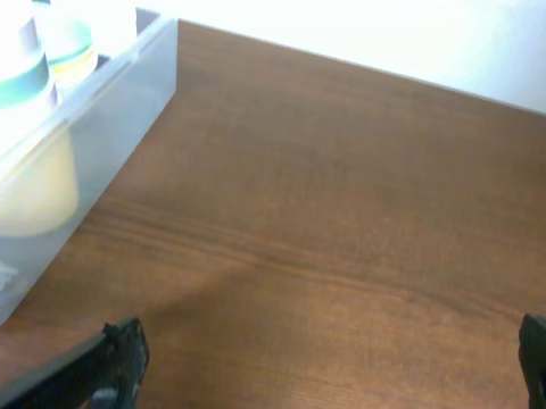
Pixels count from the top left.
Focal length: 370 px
Looking down from my wrist, is the container at (33, 192) off to my left? Answer yes or no. Answer: Yes
how far is the container at (33, 192) in front of gripper along the direction its pointing
No need to be exact. Tell me briefly. Answer: 0.11 meters ahead.
